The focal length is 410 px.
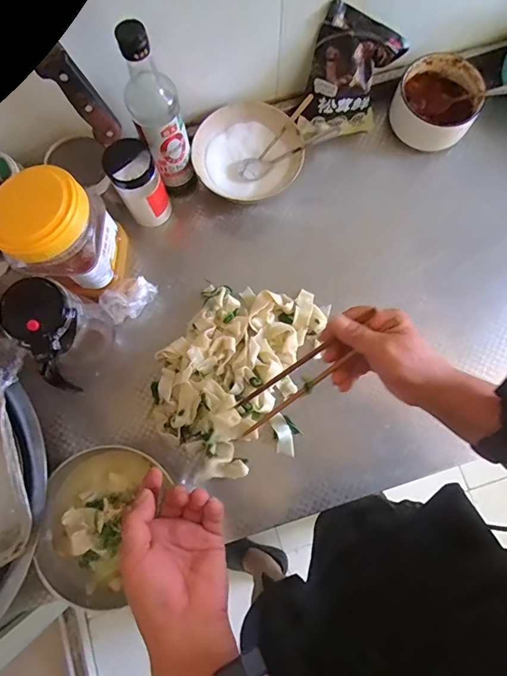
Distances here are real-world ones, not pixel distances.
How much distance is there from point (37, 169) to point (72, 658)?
1310mm

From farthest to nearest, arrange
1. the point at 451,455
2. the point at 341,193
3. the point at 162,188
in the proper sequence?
1. the point at 341,193
2. the point at 162,188
3. the point at 451,455

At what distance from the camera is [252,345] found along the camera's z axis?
559mm

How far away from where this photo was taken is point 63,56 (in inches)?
13.89

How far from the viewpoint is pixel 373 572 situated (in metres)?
0.386

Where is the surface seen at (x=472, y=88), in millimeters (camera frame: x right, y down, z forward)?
(336, -383, 623)

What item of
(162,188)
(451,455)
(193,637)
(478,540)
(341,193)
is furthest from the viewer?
(341,193)

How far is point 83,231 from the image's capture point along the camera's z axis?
1.580 ft

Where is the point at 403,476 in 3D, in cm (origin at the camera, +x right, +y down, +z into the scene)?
(20.3, 18.7, 54.8)

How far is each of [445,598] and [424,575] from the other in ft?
0.074

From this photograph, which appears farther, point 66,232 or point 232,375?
point 232,375

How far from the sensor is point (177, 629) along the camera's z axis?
0.293 meters

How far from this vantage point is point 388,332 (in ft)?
1.276

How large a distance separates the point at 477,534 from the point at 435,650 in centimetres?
10.8

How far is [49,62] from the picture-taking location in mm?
351

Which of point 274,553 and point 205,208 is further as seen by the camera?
point 274,553

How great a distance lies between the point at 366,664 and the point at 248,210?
57.5 cm

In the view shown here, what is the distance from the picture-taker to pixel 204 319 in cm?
58.5

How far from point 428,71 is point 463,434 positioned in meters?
0.576

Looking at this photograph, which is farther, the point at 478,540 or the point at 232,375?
the point at 232,375

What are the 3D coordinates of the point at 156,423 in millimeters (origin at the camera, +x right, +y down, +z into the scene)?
(-134, 119, 562)

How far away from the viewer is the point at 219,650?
11.74 inches

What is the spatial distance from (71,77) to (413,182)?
20.88 inches
